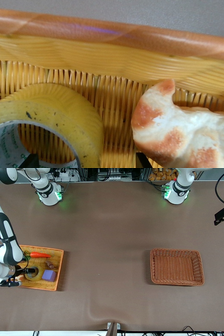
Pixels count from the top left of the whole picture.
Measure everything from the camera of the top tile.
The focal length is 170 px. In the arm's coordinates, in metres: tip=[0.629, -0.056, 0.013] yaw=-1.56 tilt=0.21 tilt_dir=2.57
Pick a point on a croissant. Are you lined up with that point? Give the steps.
Croissant: at (182, 137)
Where the gripper would land: (87, 155)
Gap right in the image ≈ 0.073 m
Gap up in the image ≈ 0.042 m
Image right, in the arm's axes = (cos(yaw), sin(yaw)) = (cos(-1.56), sin(-1.56)) = (0.011, -1.000)
Image up, in the arm's axes = (-sin(yaw), cos(yaw)) = (1.000, 0.011)
Move = gap right × image right + gap up × image up = 0.073 × (0.011, -1.000) + 0.042 × (1.000, 0.011) = (0.043, -0.073) m
Target = tip + move = (0.629, -0.056) + (0.043, -0.073) = (0.672, -0.129) m
Length of the move = √(0.043² + (-0.073)²) = 0.085 m
Lined up (within 0.02 m)? 0.085 ≥ 0.02, so no
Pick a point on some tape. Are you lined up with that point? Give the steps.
Tape: at (68, 120)
Where the gripper would land: (87, 155)
Gap right in the image ≈ -0.005 m
Gap up in the image ≈ 0.055 m
Image right, in the arm's axes = (cos(yaw), sin(yaw)) = (cos(-1.56), sin(-1.56)) = (0.011, -1.000)
Image up, in the arm's axes = (-sin(yaw), cos(yaw)) = (1.000, 0.011)
Move = gap right × image right + gap up × image up = -0.005 × (0.011, -1.000) + 0.055 × (1.000, 0.011) = (0.055, 0.006) m
Target = tip + move = (0.629, -0.056) + (0.055, 0.006) = (0.684, -0.050) m
Length of the move = √(0.055² + 0.006²) = 0.055 m
Lined up (within 0.02 m)? 0.055 ≥ 0.02, so no
